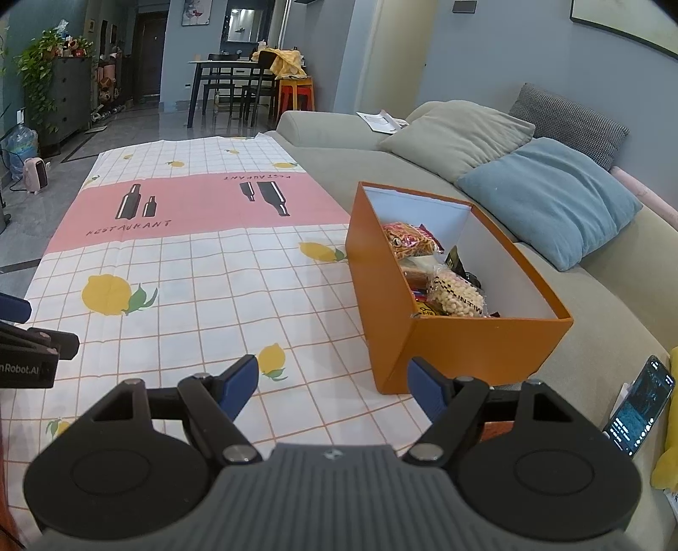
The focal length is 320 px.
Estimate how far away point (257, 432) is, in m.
0.263
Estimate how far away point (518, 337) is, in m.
0.283
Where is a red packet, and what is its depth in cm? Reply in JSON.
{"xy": [409, 241], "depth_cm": 43.0}
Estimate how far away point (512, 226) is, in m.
0.719
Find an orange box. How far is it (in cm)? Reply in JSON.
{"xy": [474, 343], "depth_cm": 27.6}
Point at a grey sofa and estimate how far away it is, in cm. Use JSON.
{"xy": [421, 174], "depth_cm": 95.8}
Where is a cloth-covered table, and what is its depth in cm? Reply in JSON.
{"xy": [203, 271], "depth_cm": 42.9}
